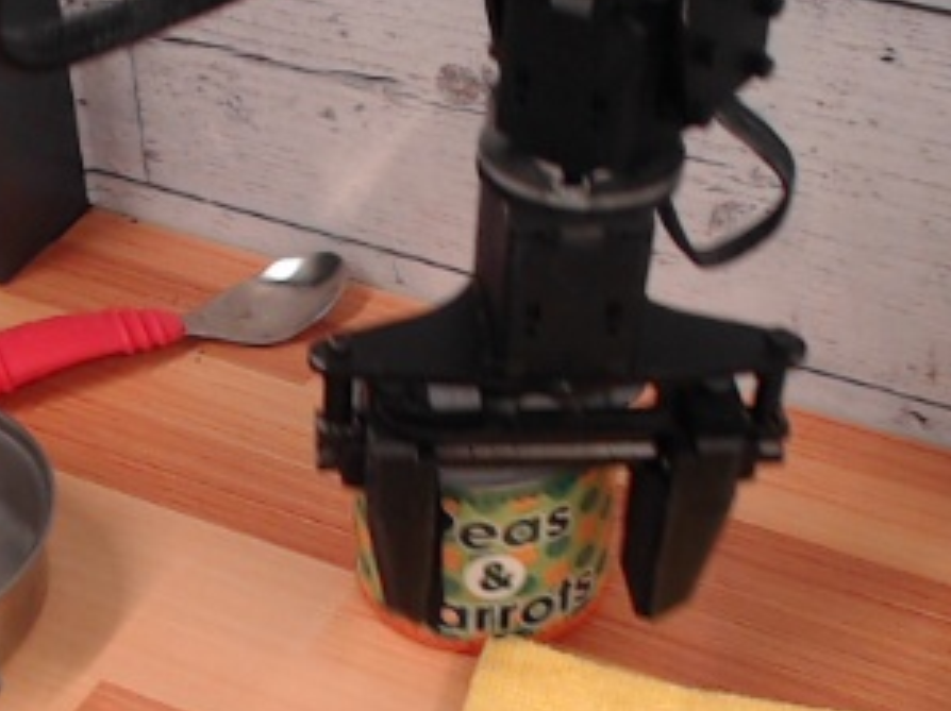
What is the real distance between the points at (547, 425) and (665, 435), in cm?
2.5
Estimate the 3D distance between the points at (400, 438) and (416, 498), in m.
0.014
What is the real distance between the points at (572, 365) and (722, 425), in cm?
3.8
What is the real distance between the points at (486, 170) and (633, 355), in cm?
5.1
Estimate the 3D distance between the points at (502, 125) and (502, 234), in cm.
2.3
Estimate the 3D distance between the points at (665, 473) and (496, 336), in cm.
5.2
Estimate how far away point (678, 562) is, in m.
0.424
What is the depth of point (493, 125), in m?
0.377
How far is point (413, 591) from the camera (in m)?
0.424
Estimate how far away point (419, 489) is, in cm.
40.5
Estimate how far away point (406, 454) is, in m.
0.399
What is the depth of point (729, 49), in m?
0.356
